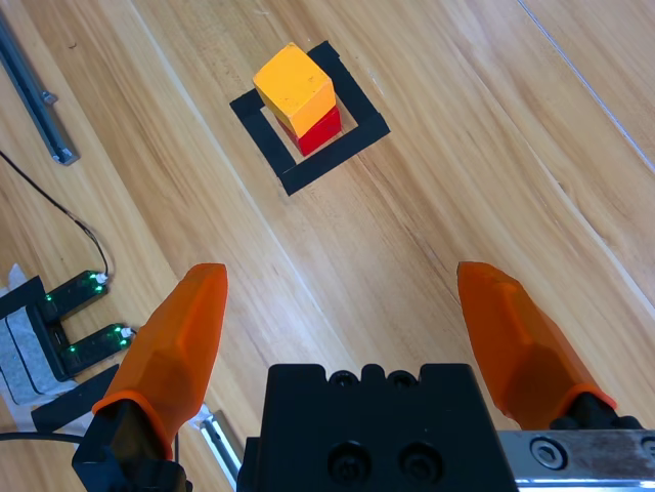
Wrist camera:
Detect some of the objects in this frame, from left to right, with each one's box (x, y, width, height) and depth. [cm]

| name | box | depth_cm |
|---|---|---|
| metal rail | [0, 11, 79, 154] | 35.7 |
| black electronic device | [0, 271, 132, 110] | 33.7 |
| black tape square | [230, 41, 160, 155] | 34.1 |
| yellow cube | [254, 43, 82, 94] | 26.8 |
| red cube | [277, 106, 64, 50] | 31.9 |

